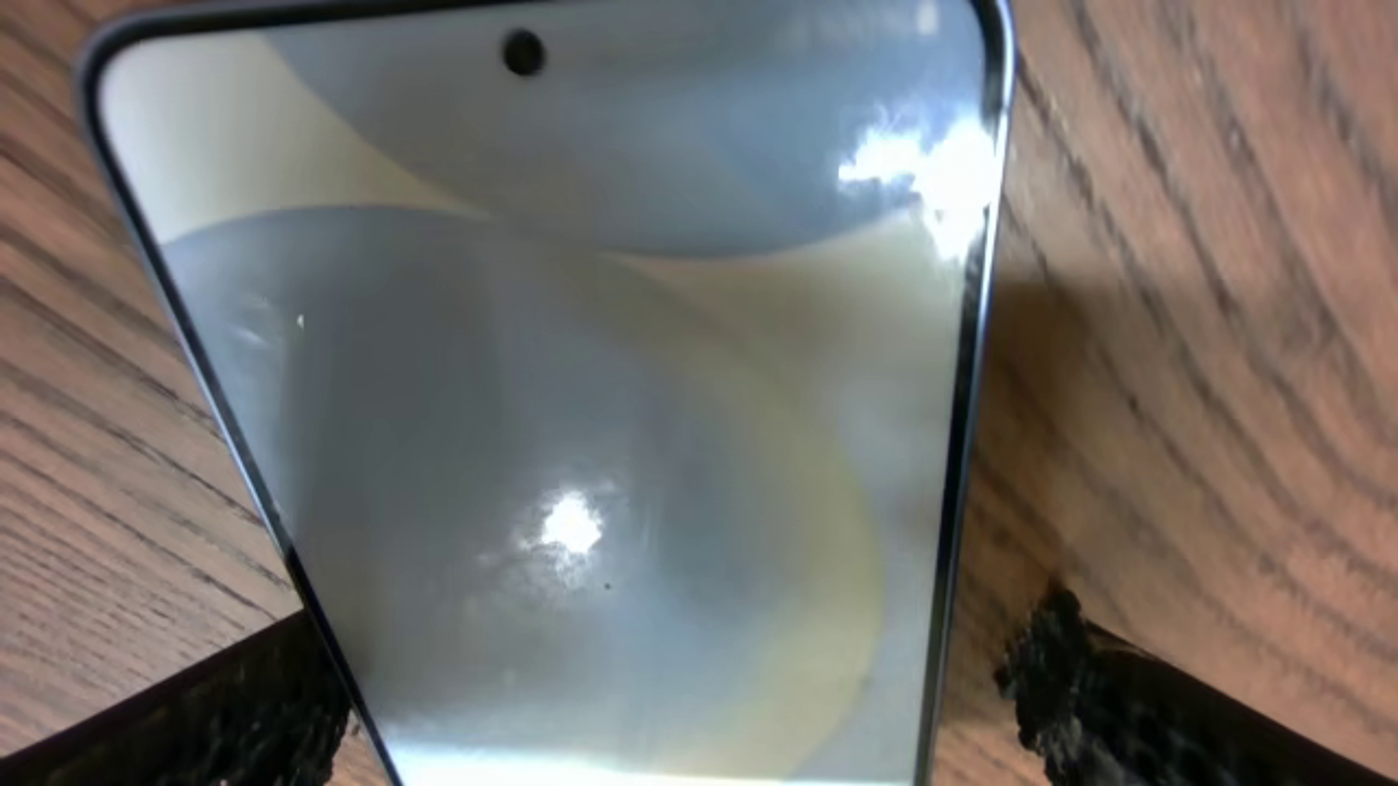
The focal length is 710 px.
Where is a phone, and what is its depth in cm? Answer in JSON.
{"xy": [564, 241], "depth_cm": 6.7}
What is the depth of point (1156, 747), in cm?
7.2
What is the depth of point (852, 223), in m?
0.067
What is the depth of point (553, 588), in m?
0.086
